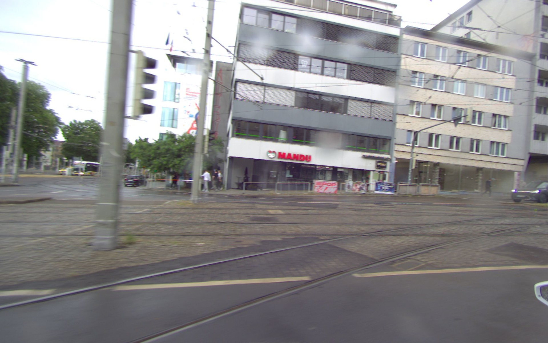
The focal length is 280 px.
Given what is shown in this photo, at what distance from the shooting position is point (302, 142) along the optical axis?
2501cm

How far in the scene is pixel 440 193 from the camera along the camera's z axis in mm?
24268

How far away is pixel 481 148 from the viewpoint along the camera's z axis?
28.9 metres

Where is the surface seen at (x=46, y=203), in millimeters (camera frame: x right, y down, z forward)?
(-8545, 1052, 10478)

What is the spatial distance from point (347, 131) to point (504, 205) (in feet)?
43.9

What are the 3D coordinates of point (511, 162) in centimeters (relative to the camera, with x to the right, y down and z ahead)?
(2492, -114, 2974)

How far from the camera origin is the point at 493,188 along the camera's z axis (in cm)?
2935

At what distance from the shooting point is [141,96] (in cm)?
495

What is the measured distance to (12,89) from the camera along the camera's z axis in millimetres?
57510

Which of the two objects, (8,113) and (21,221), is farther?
(8,113)

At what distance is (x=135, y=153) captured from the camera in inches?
1057

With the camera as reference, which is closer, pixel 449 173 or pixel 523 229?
pixel 523 229

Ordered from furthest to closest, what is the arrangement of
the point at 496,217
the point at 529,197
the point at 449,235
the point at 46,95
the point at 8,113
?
the point at 46,95 > the point at 8,113 > the point at 529,197 > the point at 496,217 > the point at 449,235

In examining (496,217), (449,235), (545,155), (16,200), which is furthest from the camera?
(545,155)

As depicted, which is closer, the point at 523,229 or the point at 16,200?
the point at 523,229

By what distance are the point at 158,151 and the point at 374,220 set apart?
82.5 ft

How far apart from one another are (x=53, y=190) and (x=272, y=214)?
16760mm

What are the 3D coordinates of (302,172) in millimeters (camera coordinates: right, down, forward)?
(2547, -124, 26532)

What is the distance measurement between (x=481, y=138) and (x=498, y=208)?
64.0 feet

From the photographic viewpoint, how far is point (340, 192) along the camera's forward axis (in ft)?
72.3

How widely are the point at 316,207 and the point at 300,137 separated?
19406mm

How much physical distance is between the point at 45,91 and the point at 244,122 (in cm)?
7005

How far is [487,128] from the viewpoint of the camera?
94.9 feet
